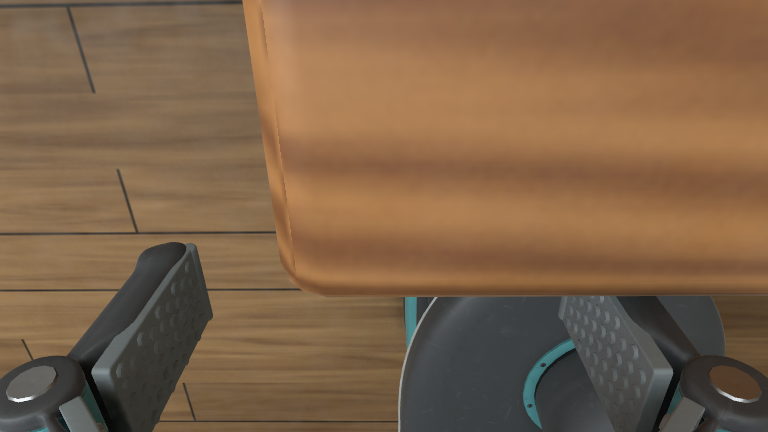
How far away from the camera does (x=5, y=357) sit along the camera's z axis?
1.08 meters

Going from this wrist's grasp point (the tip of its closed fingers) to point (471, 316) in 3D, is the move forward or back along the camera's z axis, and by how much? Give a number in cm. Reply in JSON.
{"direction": "forward", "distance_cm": 36.6}

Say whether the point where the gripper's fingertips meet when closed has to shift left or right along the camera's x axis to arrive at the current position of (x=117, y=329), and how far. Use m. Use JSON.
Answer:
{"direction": "left", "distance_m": 0.054}

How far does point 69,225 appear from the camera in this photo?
2.995 ft

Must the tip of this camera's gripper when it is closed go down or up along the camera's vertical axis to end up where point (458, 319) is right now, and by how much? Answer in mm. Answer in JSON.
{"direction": "down", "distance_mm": 88}

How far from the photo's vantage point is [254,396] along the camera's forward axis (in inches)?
44.55

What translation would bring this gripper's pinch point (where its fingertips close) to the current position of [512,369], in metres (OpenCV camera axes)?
(0.137, 0.147, 0.396)

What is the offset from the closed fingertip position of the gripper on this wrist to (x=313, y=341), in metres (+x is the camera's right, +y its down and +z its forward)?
(-0.147, 0.246, 0.910)

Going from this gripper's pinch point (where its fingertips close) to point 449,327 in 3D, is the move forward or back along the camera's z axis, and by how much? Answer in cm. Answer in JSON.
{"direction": "forward", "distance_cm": 37.7}

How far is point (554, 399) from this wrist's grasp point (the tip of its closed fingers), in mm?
429

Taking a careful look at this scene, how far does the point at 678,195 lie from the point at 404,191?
0.150 ft

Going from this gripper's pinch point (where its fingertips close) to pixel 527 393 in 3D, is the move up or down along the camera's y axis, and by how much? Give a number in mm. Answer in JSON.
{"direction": "down", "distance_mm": 177}

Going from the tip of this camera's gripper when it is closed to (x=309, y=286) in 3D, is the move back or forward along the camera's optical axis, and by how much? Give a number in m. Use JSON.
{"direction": "back", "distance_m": 0.039}

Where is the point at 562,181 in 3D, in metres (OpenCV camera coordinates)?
(0.029, -0.006, 0.082)

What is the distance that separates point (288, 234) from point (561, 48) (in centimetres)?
5.4

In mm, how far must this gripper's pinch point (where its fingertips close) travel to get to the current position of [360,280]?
42

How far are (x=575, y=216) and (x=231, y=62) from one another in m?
0.76

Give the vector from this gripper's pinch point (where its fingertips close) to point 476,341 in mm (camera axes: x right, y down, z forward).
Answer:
(95, 113, 380)

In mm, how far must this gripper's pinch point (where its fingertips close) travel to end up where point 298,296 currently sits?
879

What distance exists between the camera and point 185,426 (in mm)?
1187
